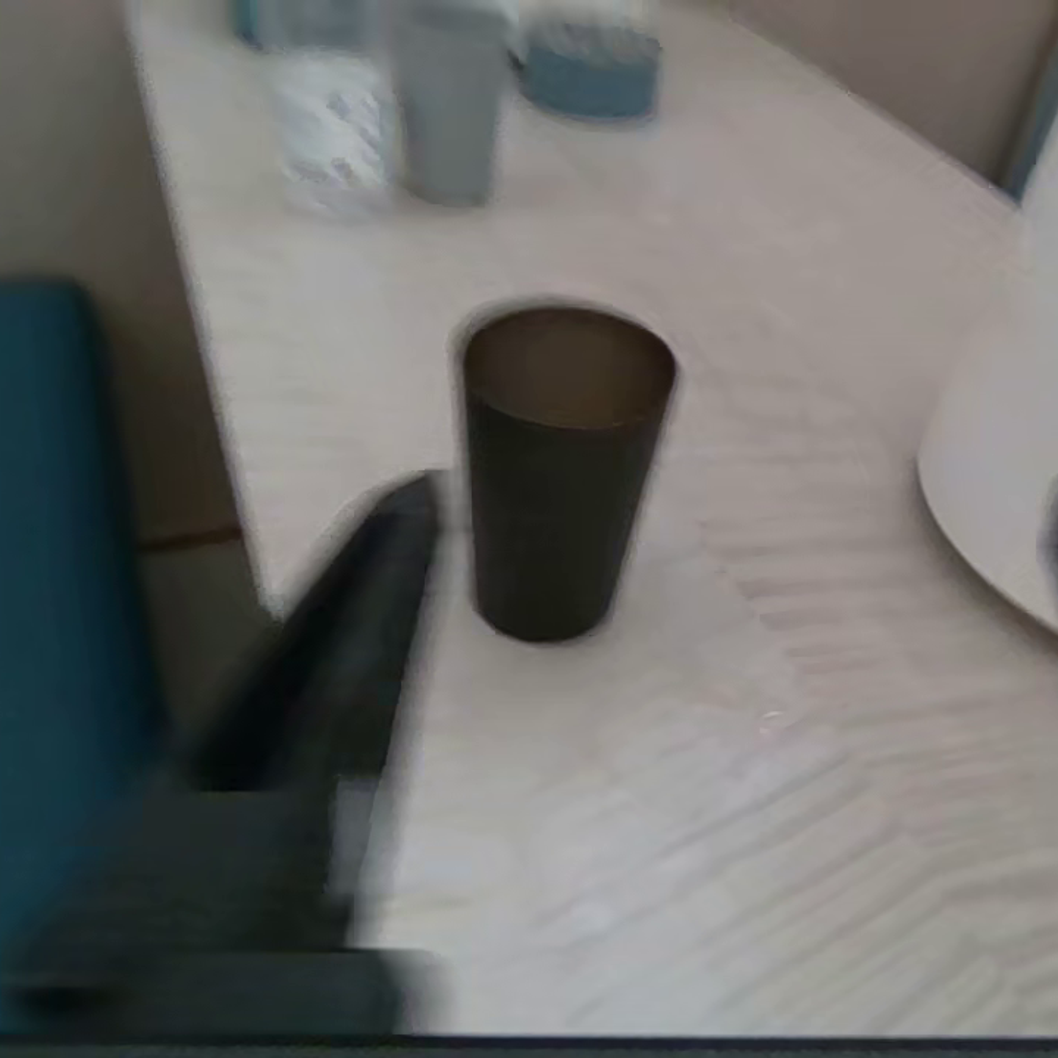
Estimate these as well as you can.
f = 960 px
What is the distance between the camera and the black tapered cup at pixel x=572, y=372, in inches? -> 13.8
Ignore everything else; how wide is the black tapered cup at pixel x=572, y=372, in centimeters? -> 6.0
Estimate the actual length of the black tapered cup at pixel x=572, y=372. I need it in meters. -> 0.126
